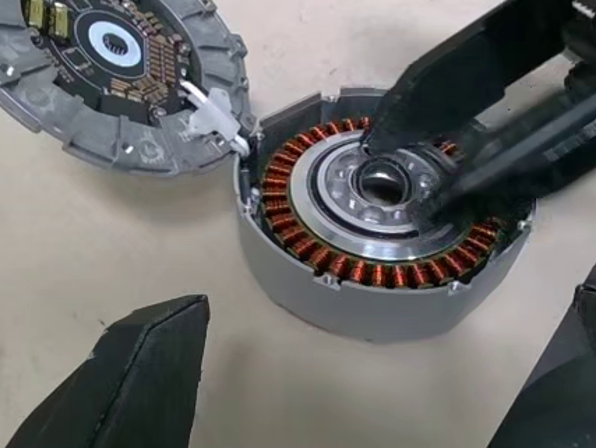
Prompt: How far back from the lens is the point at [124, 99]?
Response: 14.3 centimetres

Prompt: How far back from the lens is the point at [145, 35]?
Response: 16.0 centimetres

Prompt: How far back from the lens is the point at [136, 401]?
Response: 7.1 centimetres

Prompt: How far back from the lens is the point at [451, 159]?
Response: 17.1 centimetres

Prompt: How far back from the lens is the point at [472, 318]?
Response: 16.4 centimetres

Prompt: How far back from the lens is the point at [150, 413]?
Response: 7.4 centimetres

